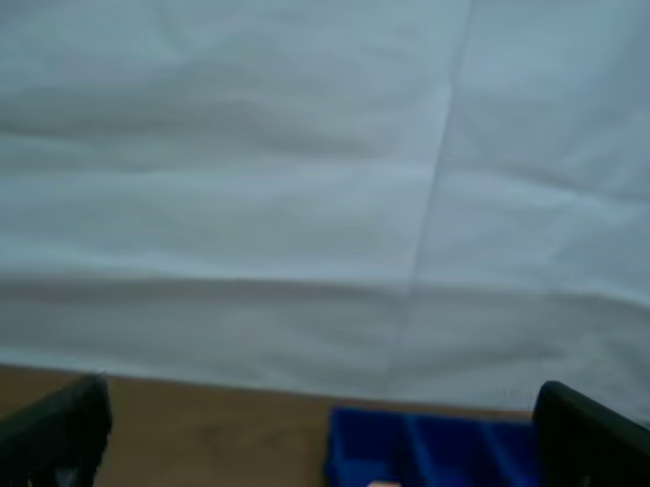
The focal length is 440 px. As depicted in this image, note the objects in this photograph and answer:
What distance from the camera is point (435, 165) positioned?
1.909 feet

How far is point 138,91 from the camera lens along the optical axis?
1.727ft

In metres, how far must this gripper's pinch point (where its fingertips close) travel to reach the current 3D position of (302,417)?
0.564

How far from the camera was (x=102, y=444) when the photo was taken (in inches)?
3.78

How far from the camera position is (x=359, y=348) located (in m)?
0.643

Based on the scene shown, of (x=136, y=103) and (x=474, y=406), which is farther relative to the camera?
(x=474, y=406)

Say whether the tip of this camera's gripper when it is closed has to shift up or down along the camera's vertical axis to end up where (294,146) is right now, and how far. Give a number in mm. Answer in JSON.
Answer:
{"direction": "up", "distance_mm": 160}

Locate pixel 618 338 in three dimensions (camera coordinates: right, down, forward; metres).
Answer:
(0.454, 0.148, 0.688)

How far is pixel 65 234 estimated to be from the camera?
561 millimetres

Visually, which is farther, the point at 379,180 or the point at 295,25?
the point at 379,180

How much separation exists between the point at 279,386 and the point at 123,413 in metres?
0.215

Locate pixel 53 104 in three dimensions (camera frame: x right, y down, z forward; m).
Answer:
(-0.331, -0.169, 0.523)

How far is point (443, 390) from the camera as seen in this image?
0.684 m

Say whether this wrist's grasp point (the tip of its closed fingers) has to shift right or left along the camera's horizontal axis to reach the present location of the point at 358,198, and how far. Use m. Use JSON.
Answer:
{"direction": "right", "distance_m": 0.046}

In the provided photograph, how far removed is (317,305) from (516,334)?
305 millimetres

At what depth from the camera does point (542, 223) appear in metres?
0.619

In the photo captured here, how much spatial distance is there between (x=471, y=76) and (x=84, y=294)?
583mm

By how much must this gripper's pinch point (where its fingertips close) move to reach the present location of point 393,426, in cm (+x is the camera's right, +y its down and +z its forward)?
(8.6, 19.0, 44.5)

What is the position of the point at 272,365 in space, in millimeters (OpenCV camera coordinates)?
(-77, 180, 643)

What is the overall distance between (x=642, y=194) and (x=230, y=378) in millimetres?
645

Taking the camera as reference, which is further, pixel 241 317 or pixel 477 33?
pixel 241 317

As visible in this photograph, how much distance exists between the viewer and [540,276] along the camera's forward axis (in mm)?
640

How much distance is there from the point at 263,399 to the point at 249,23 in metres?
0.504

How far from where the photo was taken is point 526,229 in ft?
2.028

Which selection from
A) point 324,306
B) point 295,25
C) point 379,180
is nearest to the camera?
point 295,25

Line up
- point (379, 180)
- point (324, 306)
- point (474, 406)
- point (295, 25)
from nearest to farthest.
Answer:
point (295, 25)
point (379, 180)
point (324, 306)
point (474, 406)

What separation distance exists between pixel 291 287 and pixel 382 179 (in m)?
0.191
